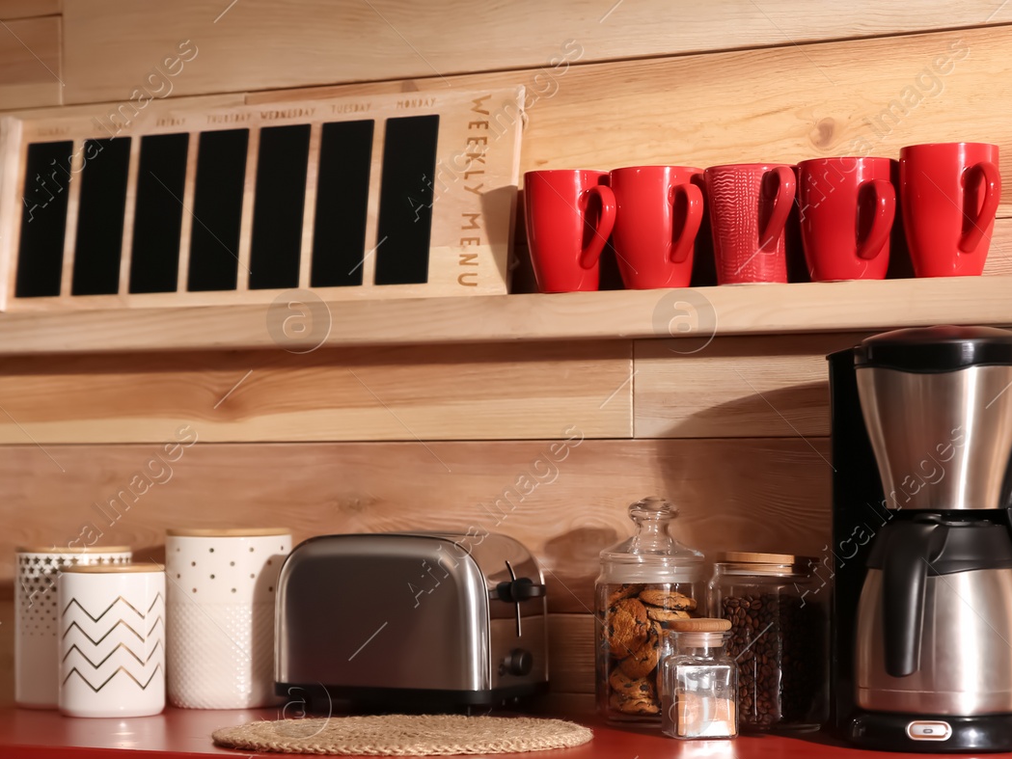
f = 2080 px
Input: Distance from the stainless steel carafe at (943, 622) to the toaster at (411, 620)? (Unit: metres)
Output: about 0.48 m
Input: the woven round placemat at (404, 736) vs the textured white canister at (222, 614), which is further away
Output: the textured white canister
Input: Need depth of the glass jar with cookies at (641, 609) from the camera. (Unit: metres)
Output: about 1.85 m
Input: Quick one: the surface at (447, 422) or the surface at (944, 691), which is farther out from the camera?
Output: the surface at (447, 422)
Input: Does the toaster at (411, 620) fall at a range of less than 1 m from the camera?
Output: no
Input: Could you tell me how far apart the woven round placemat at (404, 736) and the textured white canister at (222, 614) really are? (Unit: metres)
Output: about 0.34 m
